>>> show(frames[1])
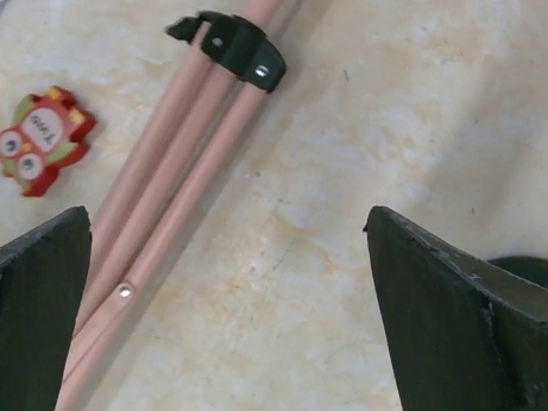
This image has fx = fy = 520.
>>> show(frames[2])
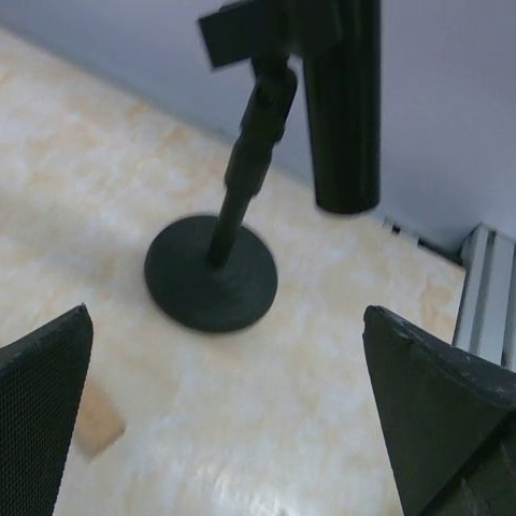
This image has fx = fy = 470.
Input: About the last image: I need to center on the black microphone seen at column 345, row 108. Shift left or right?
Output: Right
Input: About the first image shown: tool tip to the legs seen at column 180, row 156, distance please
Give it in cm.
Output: 16.3 cm
